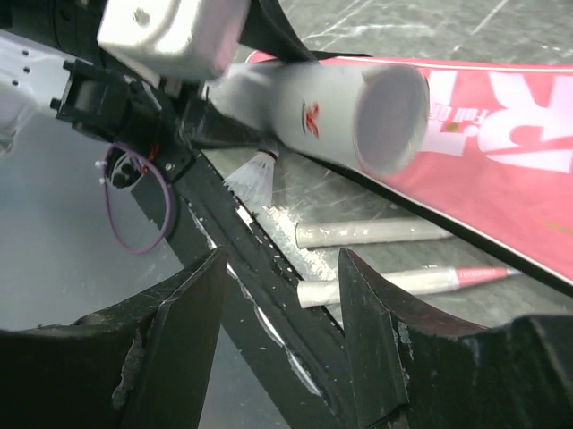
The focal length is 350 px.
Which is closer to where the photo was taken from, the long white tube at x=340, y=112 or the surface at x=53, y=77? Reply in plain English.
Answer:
Comparing the long white tube at x=340, y=112 and the surface at x=53, y=77, the smaller distance from the camera belongs to the long white tube at x=340, y=112.
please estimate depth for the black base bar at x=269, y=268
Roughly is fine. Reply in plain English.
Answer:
The black base bar at x=269, y=268 lies at roughly 43 centimetres from the camera.
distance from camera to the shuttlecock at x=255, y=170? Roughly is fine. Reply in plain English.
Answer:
The camera sees the shuttlecock at x=255, y=170 at a depth of 47 centimetres.
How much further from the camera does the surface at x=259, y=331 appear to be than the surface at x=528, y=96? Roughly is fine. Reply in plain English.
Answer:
Compared with the surface at x=528, y=96, the surface at x=259, y=331 is farther from the lens by 9 centimetres.
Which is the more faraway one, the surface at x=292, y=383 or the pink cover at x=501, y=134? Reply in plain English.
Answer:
Out of the surface at x=292, y=383 and the pink cover at x=501, y=134, the one further from the camera is the surface at x=292, y=383.
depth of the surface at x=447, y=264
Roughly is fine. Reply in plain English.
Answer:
The camera sees the surface at x=447, y=264 at a depth of 36 centimetres.
